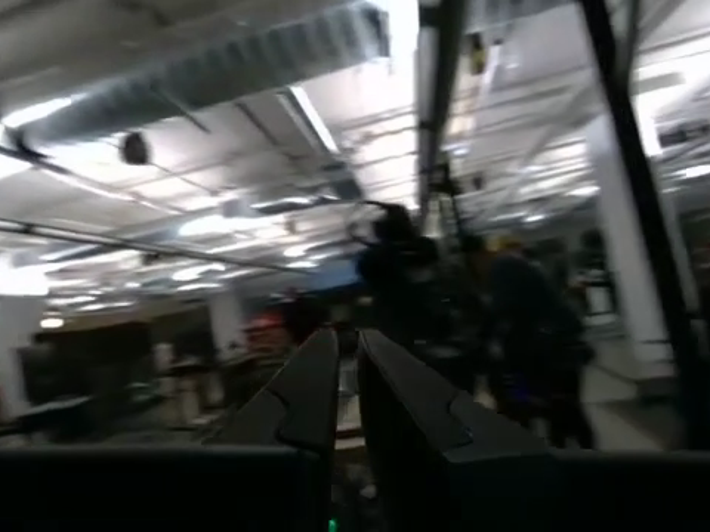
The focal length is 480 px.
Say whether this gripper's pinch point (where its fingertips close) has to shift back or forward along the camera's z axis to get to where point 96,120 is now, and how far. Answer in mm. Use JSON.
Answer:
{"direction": "forward", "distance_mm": 2633}

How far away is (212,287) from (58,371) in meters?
1.718

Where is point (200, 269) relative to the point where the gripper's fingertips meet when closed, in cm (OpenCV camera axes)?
(-165.0, 2.0, 487.4)

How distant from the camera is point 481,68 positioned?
3.460 metres

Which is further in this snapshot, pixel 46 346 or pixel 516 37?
pixel 46 346

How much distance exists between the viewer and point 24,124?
2.702m

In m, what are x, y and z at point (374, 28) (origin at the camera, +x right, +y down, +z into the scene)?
(0.096, -1.188, 2.418)

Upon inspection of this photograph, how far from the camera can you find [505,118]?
4.151 meters

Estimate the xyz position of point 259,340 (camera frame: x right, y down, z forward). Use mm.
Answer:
(-1025, 798, 5051)

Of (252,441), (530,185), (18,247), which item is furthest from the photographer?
(530,185)

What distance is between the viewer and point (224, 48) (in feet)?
7.874

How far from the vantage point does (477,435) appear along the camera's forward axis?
62 millimetres

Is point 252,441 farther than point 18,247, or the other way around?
point 18,247

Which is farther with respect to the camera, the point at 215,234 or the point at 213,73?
the point at 215,234

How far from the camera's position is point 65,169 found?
3.471 metres

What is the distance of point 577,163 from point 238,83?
11.632ft

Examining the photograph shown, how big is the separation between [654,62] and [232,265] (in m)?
4.056

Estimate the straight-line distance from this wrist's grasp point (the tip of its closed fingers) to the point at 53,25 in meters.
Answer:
2.711

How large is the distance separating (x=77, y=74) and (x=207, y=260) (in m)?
2.775

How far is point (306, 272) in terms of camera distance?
534.7 cm

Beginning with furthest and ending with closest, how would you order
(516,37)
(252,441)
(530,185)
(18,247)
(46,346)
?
(530,185) → (18,247) → (46,346) → (516,37) → (252,441)

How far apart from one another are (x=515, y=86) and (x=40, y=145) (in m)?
3.374

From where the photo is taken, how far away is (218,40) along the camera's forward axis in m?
2.351

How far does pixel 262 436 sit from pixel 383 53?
9.088ft

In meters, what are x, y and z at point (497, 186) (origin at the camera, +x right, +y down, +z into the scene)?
(1.461, -0.817, 5.114)

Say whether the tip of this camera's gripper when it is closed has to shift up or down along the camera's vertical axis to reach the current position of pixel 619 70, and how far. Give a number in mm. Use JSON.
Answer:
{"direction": "up", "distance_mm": 336}

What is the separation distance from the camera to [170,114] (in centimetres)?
278.2
